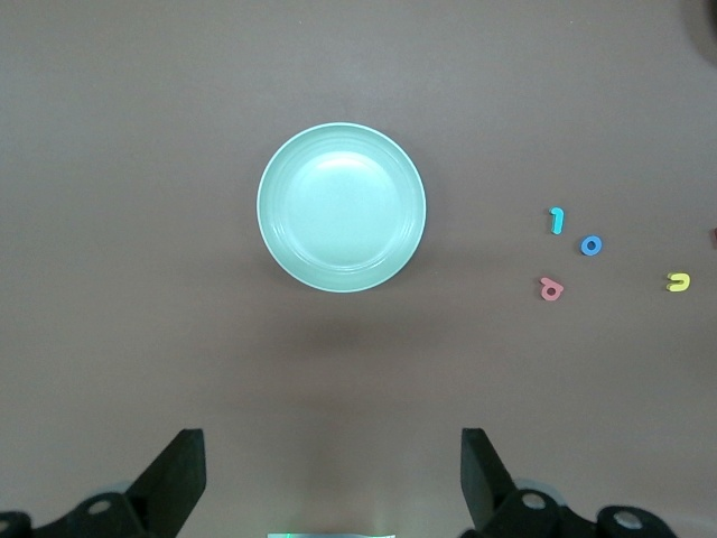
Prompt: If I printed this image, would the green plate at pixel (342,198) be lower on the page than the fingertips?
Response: No.

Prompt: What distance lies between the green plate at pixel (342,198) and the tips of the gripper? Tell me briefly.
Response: Close to 0.39 m.

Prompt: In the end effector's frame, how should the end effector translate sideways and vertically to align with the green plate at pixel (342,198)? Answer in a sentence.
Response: Move the gripper 0.01 m left and 0.12 m up.

